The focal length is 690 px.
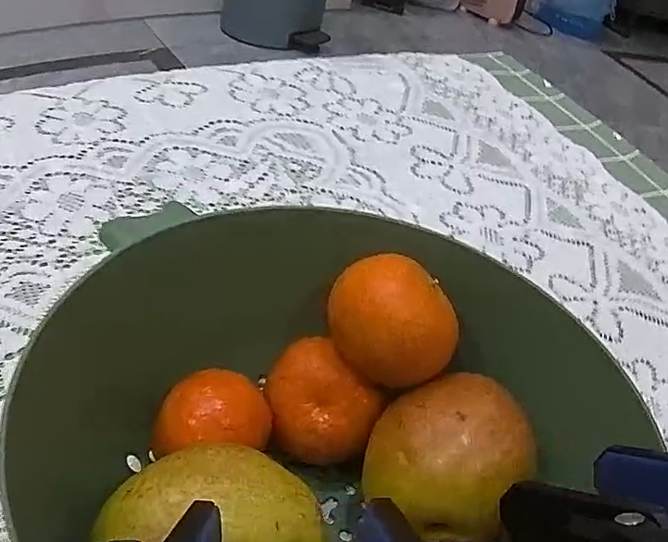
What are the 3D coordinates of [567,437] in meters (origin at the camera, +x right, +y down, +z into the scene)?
(0.086, 0.059, 0.237)

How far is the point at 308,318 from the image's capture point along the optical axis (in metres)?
0.265

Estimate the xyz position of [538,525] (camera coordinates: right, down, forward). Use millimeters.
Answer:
(56, 67, 171)

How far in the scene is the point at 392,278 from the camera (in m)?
0.235

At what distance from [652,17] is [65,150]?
286.6 centimetres

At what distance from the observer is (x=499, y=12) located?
7.013ft

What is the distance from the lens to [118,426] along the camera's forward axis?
0.705 feet

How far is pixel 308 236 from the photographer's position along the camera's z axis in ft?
0.832

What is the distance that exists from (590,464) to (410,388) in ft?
0.231

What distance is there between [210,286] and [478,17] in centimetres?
218.1

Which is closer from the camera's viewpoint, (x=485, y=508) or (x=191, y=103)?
(x=485, y=508)

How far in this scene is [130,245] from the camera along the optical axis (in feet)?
0.708

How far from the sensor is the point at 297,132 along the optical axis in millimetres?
466

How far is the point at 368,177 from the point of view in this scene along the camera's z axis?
43.7 centimetres

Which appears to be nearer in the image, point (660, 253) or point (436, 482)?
point (436, 482)

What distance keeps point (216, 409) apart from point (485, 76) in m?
0.502

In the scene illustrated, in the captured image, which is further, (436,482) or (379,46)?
(379,46)
